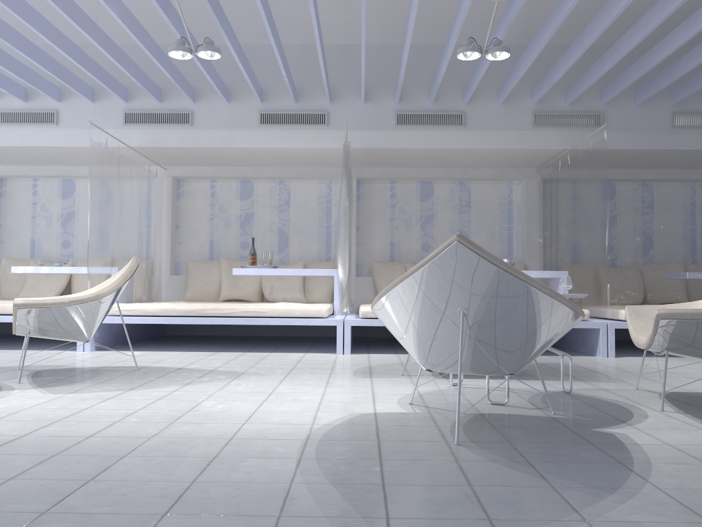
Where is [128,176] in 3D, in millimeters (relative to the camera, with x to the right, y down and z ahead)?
(-2227, -875, 6086)

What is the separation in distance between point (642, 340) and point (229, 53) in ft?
16.2

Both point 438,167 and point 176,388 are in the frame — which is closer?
point 176,388

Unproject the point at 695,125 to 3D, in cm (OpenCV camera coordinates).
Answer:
(350, -140, 618)

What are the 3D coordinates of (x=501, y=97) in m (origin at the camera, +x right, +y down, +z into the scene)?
(1.50, -1.65, 6.07)

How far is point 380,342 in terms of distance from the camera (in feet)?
20.8

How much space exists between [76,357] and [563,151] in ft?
16.4

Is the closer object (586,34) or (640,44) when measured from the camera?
(586,34)

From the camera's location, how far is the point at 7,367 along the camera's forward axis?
13.5 ft

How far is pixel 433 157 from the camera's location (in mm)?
6641

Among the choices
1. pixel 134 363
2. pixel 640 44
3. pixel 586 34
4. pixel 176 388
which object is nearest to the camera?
pixel 176 388

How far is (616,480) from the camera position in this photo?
5.77 ft

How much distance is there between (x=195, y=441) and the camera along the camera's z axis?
7.10ft

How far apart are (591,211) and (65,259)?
237 inches

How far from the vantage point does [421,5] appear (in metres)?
5.40

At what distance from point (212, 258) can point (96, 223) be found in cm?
213

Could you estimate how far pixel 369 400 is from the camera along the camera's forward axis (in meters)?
3.01

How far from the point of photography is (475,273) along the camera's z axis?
7.30 ft

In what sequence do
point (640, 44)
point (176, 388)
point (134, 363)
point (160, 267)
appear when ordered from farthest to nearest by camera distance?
point (160, 267) → point (640, 44) → point (134, 363) → point (176, 388)

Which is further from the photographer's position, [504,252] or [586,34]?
[504,252]

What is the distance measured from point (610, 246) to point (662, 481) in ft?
19.9

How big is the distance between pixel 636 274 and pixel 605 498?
5987mm

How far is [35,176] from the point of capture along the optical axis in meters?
7.32
